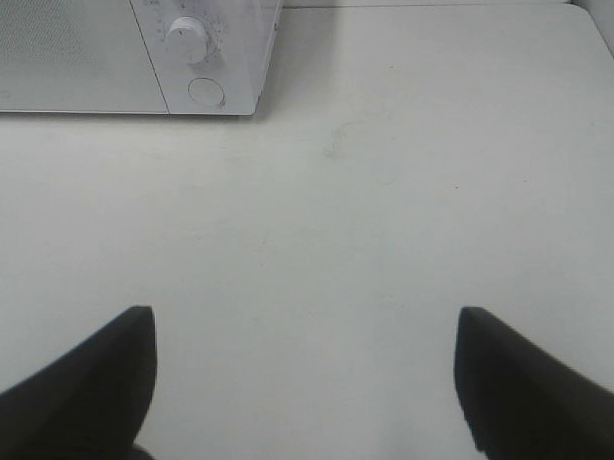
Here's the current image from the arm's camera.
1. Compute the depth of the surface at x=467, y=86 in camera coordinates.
22.0 in
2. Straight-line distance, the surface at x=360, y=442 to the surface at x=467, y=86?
15.9 in
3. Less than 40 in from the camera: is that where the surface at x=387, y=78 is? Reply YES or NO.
YES
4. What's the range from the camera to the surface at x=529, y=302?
15.3 in
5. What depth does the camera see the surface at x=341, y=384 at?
14.0 in
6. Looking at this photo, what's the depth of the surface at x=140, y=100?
20.5 in
